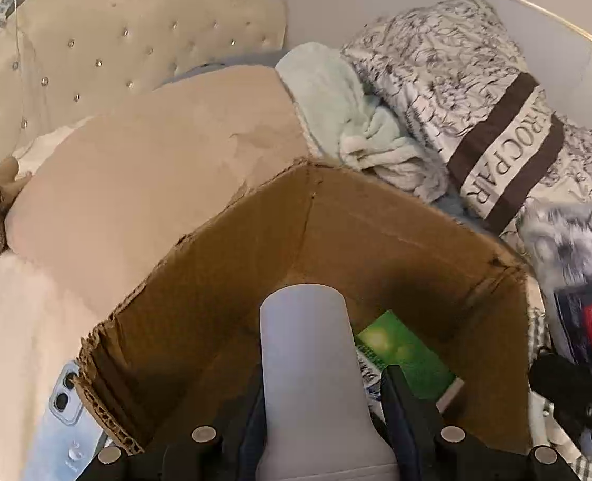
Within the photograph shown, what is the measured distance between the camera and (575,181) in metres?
0.367

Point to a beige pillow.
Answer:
(150, 168)

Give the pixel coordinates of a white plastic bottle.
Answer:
(310, 384)

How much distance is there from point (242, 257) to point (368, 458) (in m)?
0.206

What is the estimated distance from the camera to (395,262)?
307 millimetres

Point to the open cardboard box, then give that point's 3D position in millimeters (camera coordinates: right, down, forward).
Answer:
(213, 300), at (-63, 44, 238)

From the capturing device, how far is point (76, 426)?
7.95 inches

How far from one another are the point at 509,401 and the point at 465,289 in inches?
5.54

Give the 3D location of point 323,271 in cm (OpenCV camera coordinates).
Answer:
(3.1, 3.5, 36.0)

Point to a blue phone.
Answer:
(60,426)

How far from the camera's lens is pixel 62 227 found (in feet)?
1.016

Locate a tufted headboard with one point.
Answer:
(76, 58)

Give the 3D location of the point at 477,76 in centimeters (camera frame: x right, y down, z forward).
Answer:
(30.2, -30.4, 45.3)

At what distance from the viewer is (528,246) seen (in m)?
0.106

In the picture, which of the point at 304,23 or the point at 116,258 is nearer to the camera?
the point at 116,258

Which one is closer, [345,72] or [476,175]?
[476,175]

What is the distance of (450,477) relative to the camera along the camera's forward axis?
5.4cm

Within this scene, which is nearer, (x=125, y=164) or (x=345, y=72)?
(x=125, y=164)

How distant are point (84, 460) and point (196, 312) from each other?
0.174 m

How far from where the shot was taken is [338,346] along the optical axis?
93 millimetres

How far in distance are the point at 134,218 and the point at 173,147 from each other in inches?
4.62

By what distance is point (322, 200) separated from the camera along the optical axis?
1.028 ft

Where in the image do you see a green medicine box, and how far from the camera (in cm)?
(405, 352), 22.6 cm
